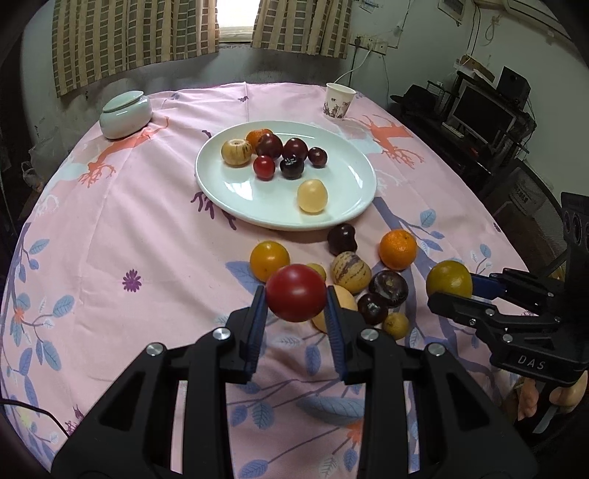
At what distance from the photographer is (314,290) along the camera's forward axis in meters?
0.106

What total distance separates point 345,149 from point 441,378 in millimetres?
365

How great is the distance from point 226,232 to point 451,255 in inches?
12.04

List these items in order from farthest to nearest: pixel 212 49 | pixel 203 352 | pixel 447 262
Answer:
pixel 212 49 > pixel 447 262 > pixel 203 352

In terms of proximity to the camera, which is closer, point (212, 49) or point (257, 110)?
point (257, 110)

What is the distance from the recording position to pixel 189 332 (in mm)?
174

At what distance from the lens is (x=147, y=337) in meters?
0.161

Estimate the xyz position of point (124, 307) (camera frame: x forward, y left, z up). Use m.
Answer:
(0.172, 0.171, -0.075)

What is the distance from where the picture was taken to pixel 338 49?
2.638 feet

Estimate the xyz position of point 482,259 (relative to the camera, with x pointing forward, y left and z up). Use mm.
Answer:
(264, -298, -41)

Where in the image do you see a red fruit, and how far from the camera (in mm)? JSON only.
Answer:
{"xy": [295, 293], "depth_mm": 103}

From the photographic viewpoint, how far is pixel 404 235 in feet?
0.767

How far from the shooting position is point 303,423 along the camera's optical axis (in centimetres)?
13.5

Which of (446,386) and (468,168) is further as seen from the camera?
(468,168)

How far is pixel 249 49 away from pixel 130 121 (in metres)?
0.813

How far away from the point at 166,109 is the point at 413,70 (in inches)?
56.34

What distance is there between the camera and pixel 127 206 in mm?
249

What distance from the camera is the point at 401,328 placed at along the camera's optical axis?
178mm
